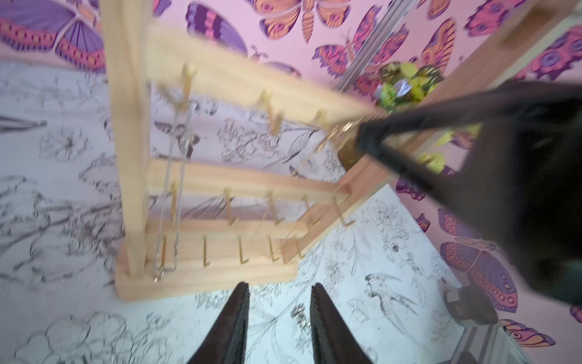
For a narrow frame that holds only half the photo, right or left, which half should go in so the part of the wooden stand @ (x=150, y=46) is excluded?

Right

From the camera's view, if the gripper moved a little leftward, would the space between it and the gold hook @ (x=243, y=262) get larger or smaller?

Smaller

